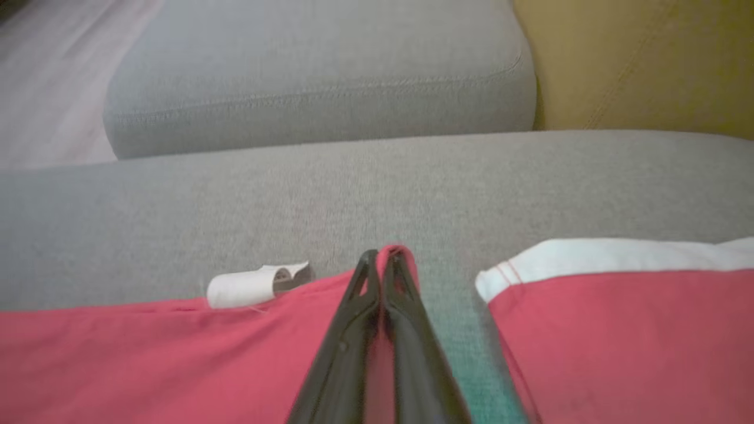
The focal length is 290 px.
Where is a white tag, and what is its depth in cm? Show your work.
Position in the image: (247, 285)
Endpoints: (206, 296), (294, 277)
Size in the image = sqrt((294 - 206)**2 + (296 - 277)**2) = 90 px
Real size ~ 4.5 cm
Depth = focal length * real size / size in the image = 290 * 4.5 / 90 = 14.5 cm
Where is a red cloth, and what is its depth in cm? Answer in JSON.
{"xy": [146, 353], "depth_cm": 13.9}
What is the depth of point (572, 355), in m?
0.10
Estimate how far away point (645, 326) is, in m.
0.10
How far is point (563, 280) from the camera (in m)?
0.11
